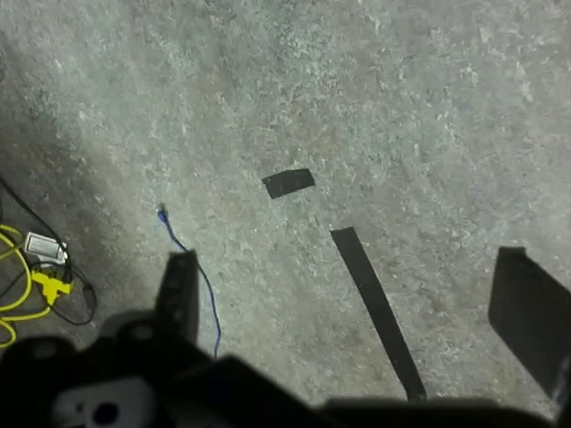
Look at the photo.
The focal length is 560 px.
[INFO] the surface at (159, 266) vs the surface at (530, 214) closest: The surface at (530, 214).
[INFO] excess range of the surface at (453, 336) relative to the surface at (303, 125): 186mm.
